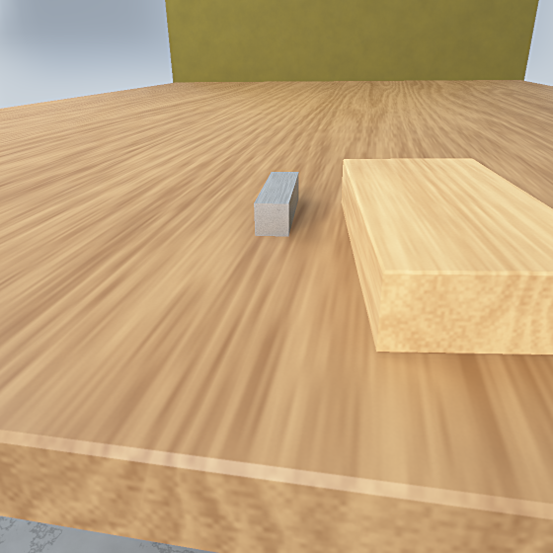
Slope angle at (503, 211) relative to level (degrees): 0
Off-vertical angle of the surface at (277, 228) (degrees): 0
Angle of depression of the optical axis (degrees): 25
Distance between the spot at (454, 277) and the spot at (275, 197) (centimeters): 12
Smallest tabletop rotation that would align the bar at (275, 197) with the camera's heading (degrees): 7
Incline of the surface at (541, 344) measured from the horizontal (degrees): 90
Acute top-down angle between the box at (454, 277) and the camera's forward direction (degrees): 4
